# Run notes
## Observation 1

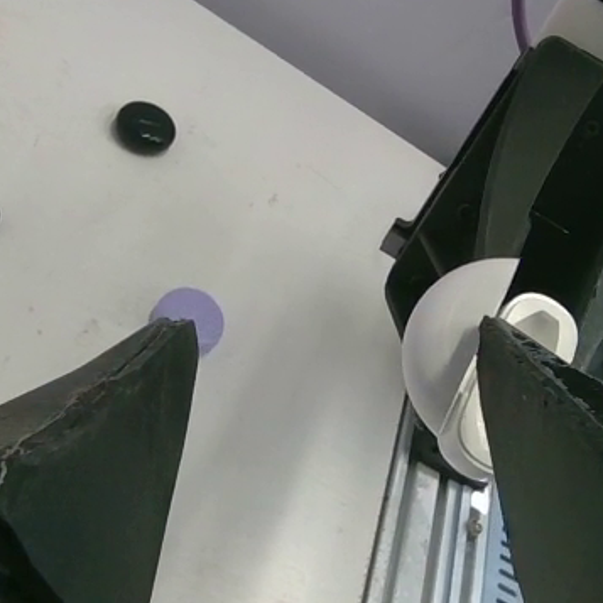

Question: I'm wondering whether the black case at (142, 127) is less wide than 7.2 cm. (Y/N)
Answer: Y

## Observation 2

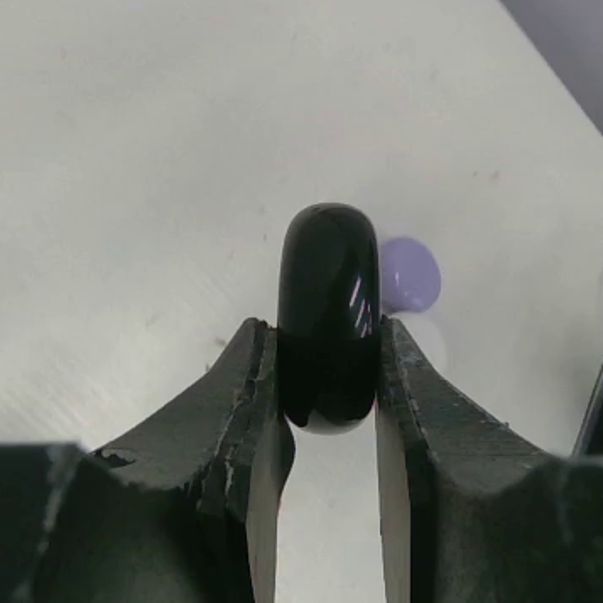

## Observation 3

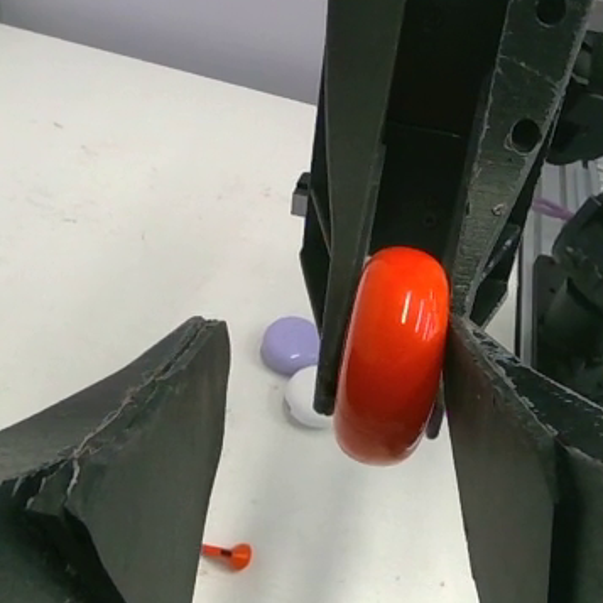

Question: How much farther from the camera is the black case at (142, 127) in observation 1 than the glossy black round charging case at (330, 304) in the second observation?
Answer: 41.0 cm

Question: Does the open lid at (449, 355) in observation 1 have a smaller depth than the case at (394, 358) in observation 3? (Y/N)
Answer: N

